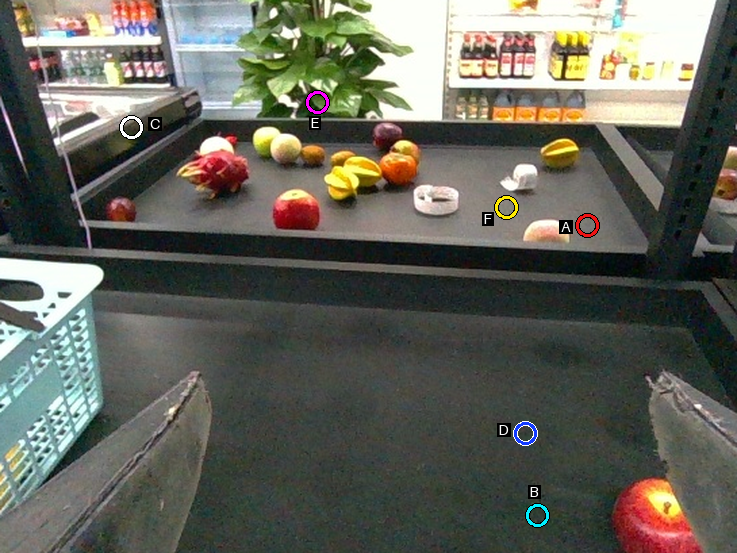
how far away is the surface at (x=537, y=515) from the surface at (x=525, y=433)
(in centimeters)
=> ~10.7 centimeters
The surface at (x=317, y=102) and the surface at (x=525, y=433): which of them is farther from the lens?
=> That would be the surface at (x=317, y=102).
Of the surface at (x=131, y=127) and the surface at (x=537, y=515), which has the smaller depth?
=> the surface at (x=537, y=515)
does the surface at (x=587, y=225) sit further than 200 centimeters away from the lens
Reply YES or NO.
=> NO.
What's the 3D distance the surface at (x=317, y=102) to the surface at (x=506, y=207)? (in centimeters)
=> approx 124.0 centimeters
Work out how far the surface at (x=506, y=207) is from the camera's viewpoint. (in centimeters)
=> The camera is 114.8 centimeters from the surface at (x=506, y=207).
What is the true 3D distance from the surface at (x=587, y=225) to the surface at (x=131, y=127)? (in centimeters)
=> About 105.9 centimeters, straight-line.
